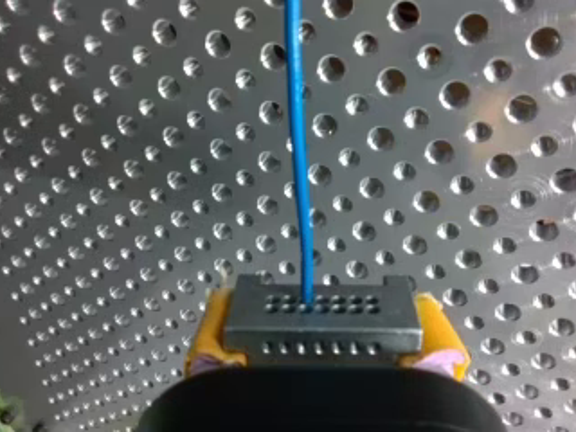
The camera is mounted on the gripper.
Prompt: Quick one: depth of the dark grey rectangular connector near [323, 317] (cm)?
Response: Depth: 11.3 centimetres.

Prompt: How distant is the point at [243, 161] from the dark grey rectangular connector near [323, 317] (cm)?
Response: 10.9 centimetres or so.

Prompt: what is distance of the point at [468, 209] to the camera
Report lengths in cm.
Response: Close to 18.7 centimetres.

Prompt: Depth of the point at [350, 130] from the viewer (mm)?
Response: About 187 millimetres from the camera.

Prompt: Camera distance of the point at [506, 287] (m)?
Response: About 0.200 metres.

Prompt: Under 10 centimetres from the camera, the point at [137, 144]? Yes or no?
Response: No.

